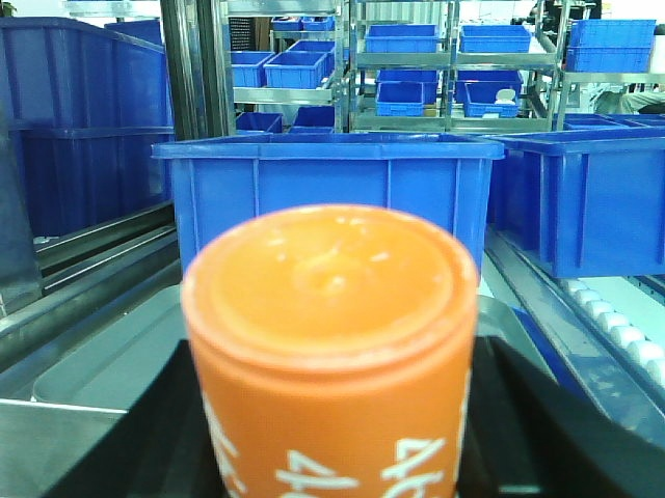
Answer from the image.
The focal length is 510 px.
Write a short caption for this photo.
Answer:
A blurry orange object looms in front of blue plastic bins and metal shelving.
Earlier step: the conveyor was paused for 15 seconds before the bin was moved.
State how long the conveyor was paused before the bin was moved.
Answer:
15 seconds
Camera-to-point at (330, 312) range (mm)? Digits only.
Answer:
74
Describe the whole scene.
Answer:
An out-of-focus orange object with white markings fills the lower middle of the view, with dark shapes on either side of it. Behind it are a large blue bin and a flat grey surface, with more blue containers to the left and right. Metal shelves holding smaller blue bins stand in the background.
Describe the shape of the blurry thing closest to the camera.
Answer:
It is roughly cylindrical, with a rounded top edge.
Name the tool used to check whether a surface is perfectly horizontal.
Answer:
A spirit level
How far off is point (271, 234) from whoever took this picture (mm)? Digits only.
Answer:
91
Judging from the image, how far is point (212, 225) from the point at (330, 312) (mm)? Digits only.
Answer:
504
